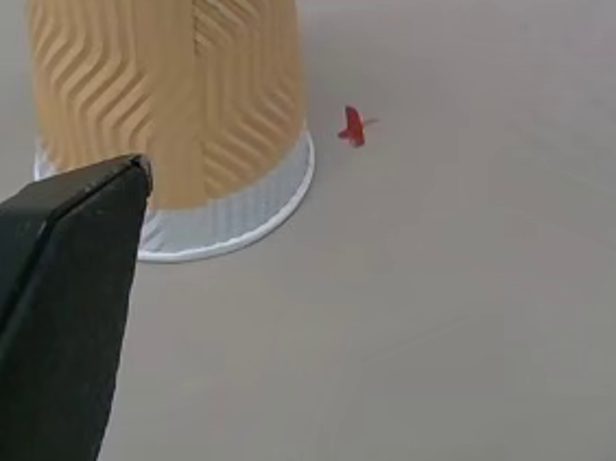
Input: How far is it from point 488,160 over to point 25,326, in meters?
Output: 0.190
Input: Depth-wise, point 488,160 or point 25,326: which comes first?
Output: point 25,326
Input: What's the camera depth reading for point 573,143, in meters?
Output: 0.249
Input: In this picture, how far from the camera is point 145,14, in meters?
Output: 0.170
Input: Quick one: depth of point 271,418, in meters?
Output: 0.191
Input: the depth at point 328,108, in meters?
Output: 0.254
